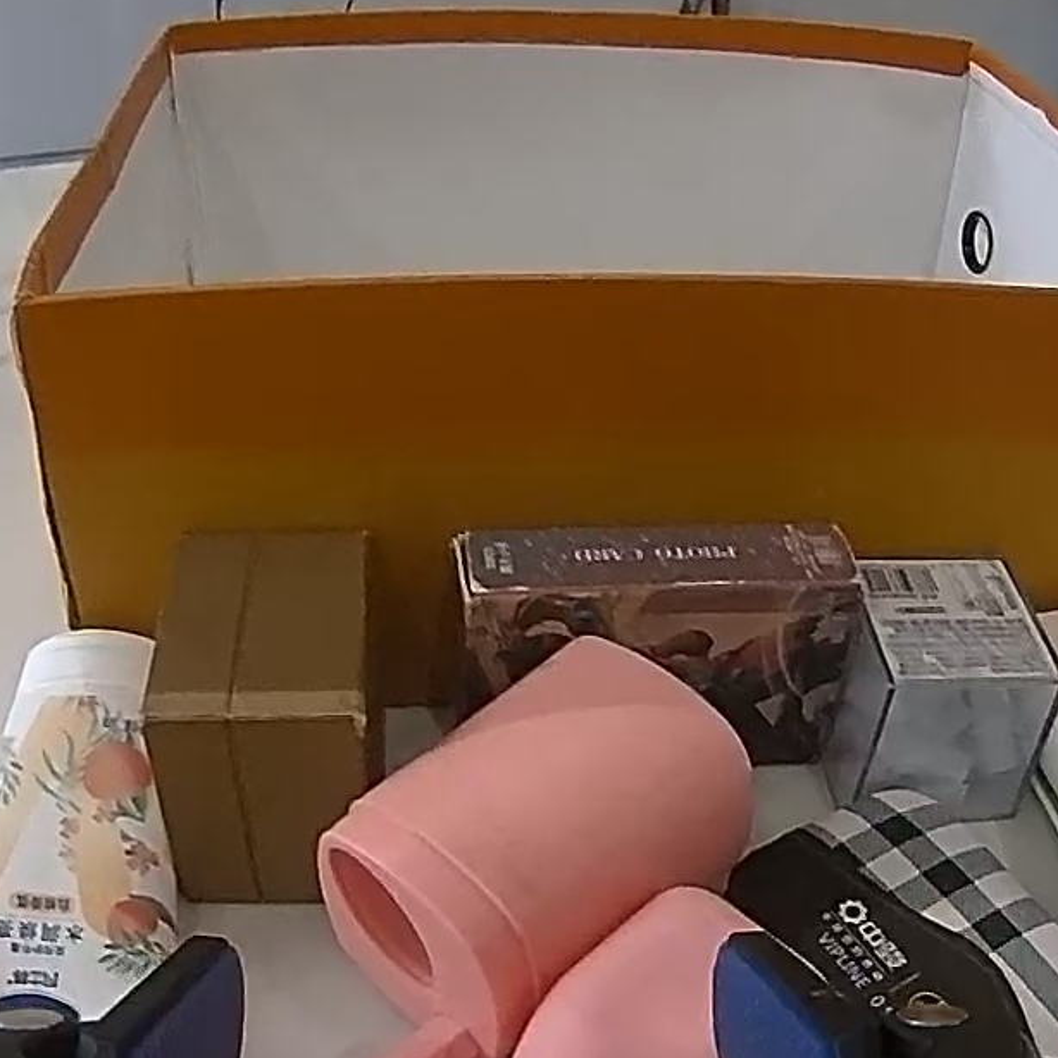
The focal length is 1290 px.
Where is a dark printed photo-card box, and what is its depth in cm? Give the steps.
Pixel: (669, 609)
Opposite edges: (468, 649), (855, 641)
Apparent size = sqrt((855 - 468)**2 + (649 - 641)**2) = 387 px
True size ~ 8.6 cm
Depth = focal length * true size / apparent size = 1290 * 8.6 / 387 = 28.7 cm
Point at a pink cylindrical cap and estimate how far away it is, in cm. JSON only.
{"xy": [538, 824], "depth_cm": 22.6}
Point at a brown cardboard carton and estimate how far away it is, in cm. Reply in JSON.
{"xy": [267, 740], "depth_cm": 24.1}
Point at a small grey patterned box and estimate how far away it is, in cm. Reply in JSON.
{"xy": [952, 688], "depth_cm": 26.4}
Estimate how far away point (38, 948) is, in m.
0.249
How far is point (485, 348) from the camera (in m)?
0.253
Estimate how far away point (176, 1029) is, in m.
0.118
